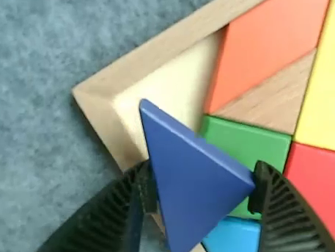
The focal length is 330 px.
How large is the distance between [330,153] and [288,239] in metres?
0.058

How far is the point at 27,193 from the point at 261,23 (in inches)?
4.41

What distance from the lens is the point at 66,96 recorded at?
13.1 centimetres

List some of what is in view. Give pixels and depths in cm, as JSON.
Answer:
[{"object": "square wooden tray", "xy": [98, 98], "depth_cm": 12.4}]

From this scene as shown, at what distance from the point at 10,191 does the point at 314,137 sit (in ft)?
0.397

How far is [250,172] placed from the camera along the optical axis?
0.120m

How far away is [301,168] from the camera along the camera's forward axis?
0.423 ft

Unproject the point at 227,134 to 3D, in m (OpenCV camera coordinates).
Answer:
(0.023, 0.003, 0.126)

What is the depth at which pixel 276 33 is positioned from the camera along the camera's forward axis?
122 millimetres

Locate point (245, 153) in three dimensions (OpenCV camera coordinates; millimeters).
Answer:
(30, 11, 128)

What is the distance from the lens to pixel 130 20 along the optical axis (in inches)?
5.05

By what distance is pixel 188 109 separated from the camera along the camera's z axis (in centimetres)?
13.1

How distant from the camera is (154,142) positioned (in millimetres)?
113

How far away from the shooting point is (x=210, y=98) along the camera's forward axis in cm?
12.6
